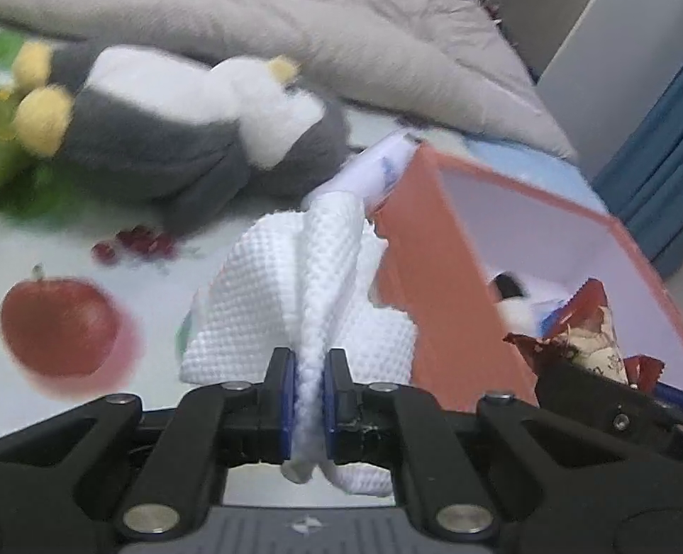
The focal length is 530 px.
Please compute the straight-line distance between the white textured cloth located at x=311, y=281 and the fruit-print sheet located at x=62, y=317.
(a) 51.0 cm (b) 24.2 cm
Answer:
b
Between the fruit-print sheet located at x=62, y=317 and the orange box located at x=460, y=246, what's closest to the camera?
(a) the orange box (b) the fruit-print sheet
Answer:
b
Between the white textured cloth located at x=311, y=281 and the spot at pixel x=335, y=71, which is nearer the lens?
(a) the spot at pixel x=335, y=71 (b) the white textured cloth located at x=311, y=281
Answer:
b
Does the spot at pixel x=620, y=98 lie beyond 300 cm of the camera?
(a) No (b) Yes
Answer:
a
